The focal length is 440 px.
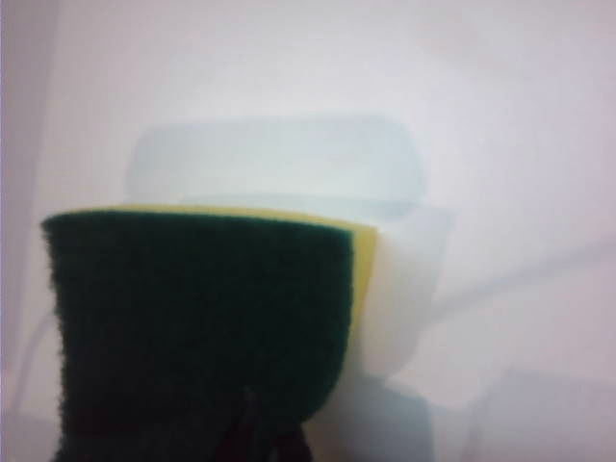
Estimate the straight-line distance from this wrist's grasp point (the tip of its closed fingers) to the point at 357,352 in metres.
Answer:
0.02

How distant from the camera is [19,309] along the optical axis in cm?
14.8

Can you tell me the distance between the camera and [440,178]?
10.3cm

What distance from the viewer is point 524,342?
93 mm

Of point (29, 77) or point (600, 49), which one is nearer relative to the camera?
point (600, 49)

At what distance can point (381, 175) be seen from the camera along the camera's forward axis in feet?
0.35

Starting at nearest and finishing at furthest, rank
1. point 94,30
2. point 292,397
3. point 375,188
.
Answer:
point 292,397 → point 375,188 → point 94,30

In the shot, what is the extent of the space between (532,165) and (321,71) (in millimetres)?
58

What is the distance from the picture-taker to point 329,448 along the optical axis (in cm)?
10.5

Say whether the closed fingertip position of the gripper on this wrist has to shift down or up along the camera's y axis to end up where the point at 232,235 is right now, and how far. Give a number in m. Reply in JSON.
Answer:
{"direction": "up", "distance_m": 0.036}

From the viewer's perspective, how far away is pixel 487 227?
98 millimetres

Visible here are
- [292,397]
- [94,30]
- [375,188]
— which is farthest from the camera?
[94,30]

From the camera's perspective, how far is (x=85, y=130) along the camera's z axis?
0.478 ft

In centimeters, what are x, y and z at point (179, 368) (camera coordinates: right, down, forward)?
(-2.7, 2.8, 8.9)

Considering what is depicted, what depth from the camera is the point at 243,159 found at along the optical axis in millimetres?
123

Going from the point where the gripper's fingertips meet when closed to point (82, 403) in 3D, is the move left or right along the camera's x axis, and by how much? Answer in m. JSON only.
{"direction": "left", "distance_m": 0.042}

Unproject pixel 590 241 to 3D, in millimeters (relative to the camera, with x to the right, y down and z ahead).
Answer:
(57, 2, 91)

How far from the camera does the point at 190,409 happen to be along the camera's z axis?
0.09 meters

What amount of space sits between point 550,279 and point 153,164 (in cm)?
11.1

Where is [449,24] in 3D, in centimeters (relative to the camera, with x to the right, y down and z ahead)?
(3.3, -5.0, 10.6)

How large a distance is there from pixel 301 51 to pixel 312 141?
26 mm

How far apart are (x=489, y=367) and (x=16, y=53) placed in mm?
189

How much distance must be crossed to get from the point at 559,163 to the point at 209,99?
0.09 metres

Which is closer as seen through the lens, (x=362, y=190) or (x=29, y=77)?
(x=362, y=190)

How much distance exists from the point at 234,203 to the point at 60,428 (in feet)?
0.29

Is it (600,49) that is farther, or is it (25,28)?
(25,28)

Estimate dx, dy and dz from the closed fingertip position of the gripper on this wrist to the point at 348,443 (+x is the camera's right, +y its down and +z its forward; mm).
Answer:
(17, 13, 8)
